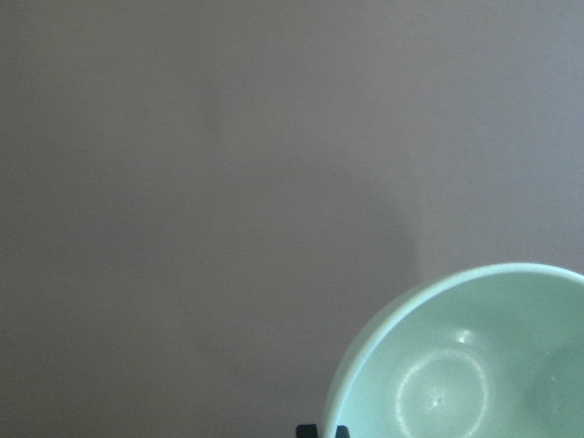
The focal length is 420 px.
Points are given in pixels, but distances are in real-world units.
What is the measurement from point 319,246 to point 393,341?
0.261ft

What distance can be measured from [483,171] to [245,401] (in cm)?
19.9

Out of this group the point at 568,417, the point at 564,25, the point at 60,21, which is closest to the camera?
the point at 568,417

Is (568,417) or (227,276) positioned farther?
(227,276)

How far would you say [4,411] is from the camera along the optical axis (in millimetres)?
238

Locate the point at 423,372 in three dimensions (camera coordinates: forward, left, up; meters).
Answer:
(0.193, -0.060, -0.069)

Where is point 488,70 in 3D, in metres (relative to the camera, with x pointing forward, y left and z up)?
(0.257, -0.119, 0.092)

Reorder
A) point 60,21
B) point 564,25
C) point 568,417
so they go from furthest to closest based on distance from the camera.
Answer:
point 564,25 → point 60,21 → point 568,417

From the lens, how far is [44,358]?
239mm

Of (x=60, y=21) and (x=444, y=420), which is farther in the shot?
(x=60, y=21)

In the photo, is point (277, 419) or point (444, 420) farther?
point (277, 419)

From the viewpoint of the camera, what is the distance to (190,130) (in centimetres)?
24.2

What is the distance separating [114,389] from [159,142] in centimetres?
14.3

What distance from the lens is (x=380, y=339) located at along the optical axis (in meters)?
0.180

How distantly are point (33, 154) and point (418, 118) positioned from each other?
221mm

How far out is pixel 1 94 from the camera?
0.231 m

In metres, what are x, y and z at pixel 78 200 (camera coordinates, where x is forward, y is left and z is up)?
(0.237, 0.119, 0.012)

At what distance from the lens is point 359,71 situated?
250 mm

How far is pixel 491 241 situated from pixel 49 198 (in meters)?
0.260

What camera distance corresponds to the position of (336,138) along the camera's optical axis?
25.0 centimetres

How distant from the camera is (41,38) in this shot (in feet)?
0.763

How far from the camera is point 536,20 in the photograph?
259 mm

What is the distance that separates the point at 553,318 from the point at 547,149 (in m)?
0.131
